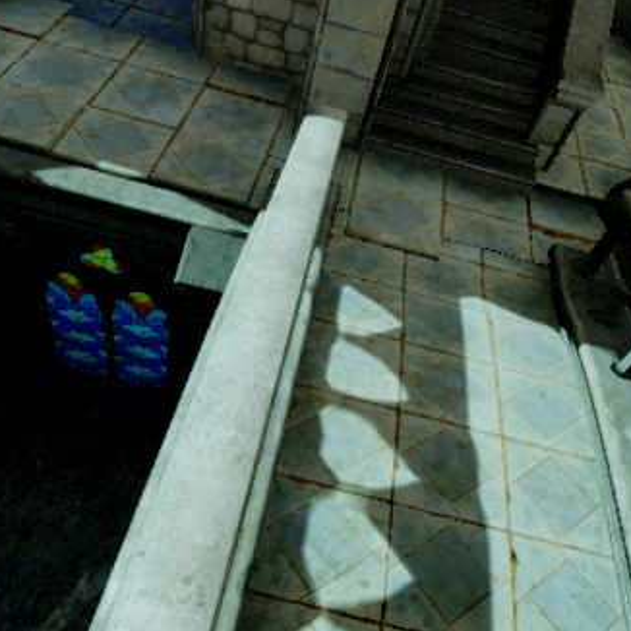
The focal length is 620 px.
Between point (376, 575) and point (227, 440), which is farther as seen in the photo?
point (376, 575)

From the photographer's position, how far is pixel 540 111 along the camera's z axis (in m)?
6.92

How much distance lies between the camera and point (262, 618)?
4.01m

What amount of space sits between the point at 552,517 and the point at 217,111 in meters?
5.56

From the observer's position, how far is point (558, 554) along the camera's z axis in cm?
458

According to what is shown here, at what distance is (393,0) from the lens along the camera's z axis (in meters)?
5.80

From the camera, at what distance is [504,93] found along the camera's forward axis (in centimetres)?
737

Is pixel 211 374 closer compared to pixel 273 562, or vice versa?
pixel 211 374

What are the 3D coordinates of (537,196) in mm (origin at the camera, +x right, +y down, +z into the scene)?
(2785, -1514, 7481)

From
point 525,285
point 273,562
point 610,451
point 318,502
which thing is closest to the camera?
point 273,562

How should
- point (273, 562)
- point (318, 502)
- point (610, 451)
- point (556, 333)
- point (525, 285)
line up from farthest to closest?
1. point (525, 285)
2. point (556, 333)
3. point (610, 451)
4. point (318, 502)
5. point (273, 562)

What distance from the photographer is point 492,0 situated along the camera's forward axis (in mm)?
7352

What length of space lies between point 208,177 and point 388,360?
9.41 ft

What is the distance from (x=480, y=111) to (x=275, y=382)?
553 centimetres

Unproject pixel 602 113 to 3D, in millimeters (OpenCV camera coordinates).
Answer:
(4366, -3071, 8772)

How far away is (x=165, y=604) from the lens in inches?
101

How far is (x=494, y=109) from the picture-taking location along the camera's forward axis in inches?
287

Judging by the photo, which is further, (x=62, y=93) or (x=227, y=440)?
(x=62, y=93)

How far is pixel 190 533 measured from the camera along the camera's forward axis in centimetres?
271

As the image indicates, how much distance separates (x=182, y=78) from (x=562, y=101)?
4.67 meters

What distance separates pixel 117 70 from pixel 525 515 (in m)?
6.59

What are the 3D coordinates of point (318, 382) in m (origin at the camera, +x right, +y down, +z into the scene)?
(0.04, 0.48, 5.07)

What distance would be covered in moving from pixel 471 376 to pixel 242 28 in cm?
517
